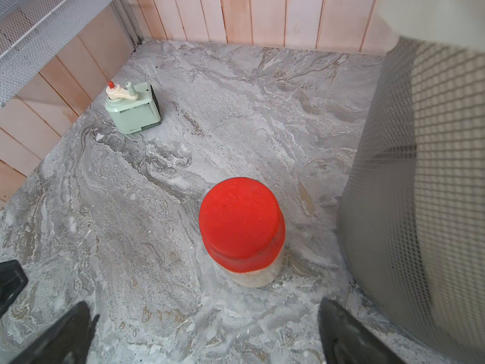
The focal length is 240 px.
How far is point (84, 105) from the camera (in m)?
0.621
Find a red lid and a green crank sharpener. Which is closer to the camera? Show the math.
Red lid: pixel (241, 220), depth ≈ 18.4 cm
Green crank sharpener: pixel (131, 105), depth ≈ 41.1 cm
Compare the depths: 18.4 < 41.1
Closer: red lid
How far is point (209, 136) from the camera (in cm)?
41.3
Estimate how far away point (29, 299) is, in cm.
35.2
